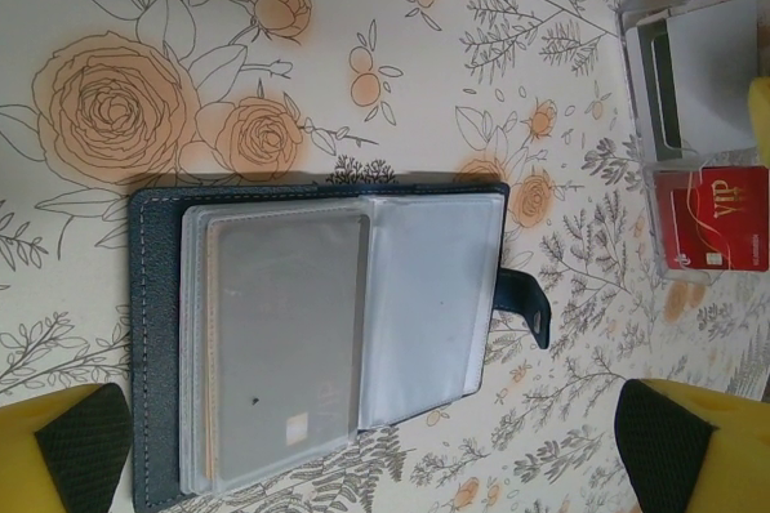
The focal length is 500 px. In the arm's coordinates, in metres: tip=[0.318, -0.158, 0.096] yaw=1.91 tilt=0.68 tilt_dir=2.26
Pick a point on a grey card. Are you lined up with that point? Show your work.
Grey card: at (286, 338)
Where the gripper would land, going straight down: (225, 295)
Offset right in the picture ≈ 0.019 m
Offset up in the picture ≈ -0.021 m
Picture right, in the arm's axes = (cos(yaw), sin(yaw)) = (cos(1.91), sin(1.91)) = (-0.333, 0.943)
Picture up, in the arm's axes = (-sin(yaw), cos(yaw)) = (-0.943, -0.333)
Move = offset right × picture right + offset up × picture up = 0.019 × (-0.333, 0.943) + (-0.021) × (-0.943, -0.333) = (0.013, 0.025) m
Goal = tip + move = (0.318, -0.158) + (0.013, 0.025) = (0.331, -0.133) m
Length of the move = √(0.013² + 0.025²) = 0.028 m
Lined up (within 0.02 m)? 0.028 ≥ 0.02, so no
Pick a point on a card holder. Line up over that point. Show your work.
Card holder: at (156, 349)
Where the gripper would land, going straight down: (225, 295)
Offset right in the picture ≈ -0.020 m
Offset up in the picture ≈ -0.014 m
Picture right, in the arm's axes = (cos(yaw), sin(yaw)) = (cos(1.91), sin(1.91)) = (-0.333, 0.943)
Picture up, in the arm's axes = (-sin(yaw), cos(yaw)) = (-0.943, -0.333)
Move = offset right × picture right + offset up × picture up = -0.020 × (-0.333, 0.943) + (-0.014) × (-0.943, -0.333) = (0.020, -0.014) m
Goal = tip + move = (0.318, -0.158) + (0.020, -0.014) = (0.338, -0.172) m
Length of the move = √(0.020² + (-0.014)²) = 0.024 m
Lined up already (within 0.02 m)? 0.024 ≥ 0.02, so no
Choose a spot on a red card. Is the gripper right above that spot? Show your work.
Red card: at (715, 232)
Where the gripper would land, going straight down: (225, 295)
Offset right in the picture ≈ 0.313 m
Offset up in the picture ≈ -0.031 m (measured in the arm's xy plane; from this camera angle, the point appears above the landing spot)
Picture right, in the arm's axes = (cos(yaw), sin(yaw)) = (cos(1.91), sin(1.91)) = (-0.333, 0.943)
Picture up, in the arm's axes = (-sin(yaw), cos(yaw)) = (-0.943, -0.333)
Move = offset right × picture right + offset up × picture up = 0.313 × (-0.333, 0.943) + (-0.031) × (-0.943, -0.333) = (-0.075, 0.305) m
Goal = tip + move = (0.318, -0.158) + (-0.075, 0.305) = (0.243, 0.147) m
Length of the move = √((-0.075)² + 0.305²) = 0.314 m
Lined up (within 0.02 m)? 0.314 ≥ 0.02, so no
